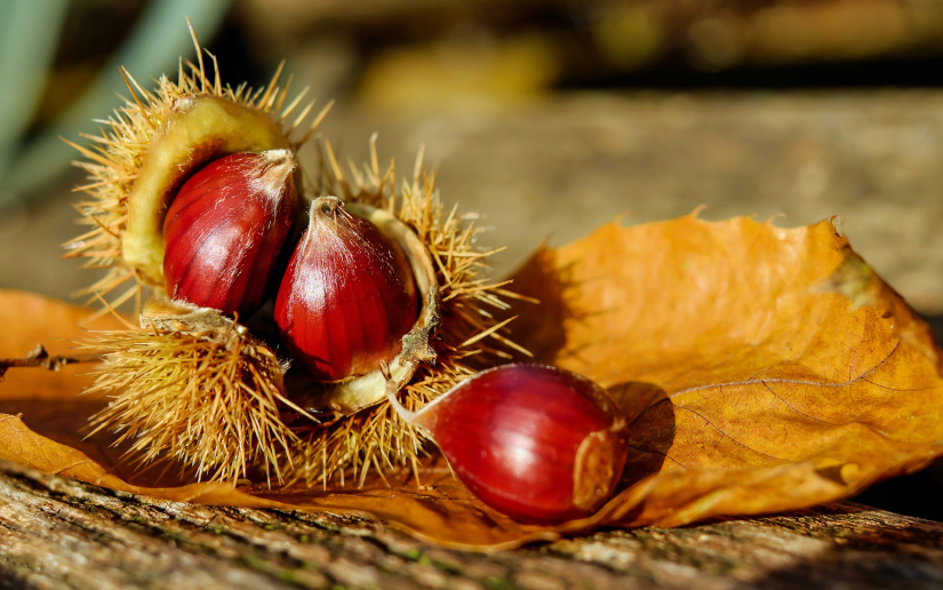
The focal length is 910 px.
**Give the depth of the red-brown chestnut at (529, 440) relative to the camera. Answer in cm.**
About 12.3 centimeters.

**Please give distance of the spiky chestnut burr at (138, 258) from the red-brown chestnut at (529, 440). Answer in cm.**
About 7.3 centimeters.

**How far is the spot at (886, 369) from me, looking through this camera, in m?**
About 0.131 meters.

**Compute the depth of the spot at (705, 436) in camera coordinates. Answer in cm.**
About 13.7 centimeters.

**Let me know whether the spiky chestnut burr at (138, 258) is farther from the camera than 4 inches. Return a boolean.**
True

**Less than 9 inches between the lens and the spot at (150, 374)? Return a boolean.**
True

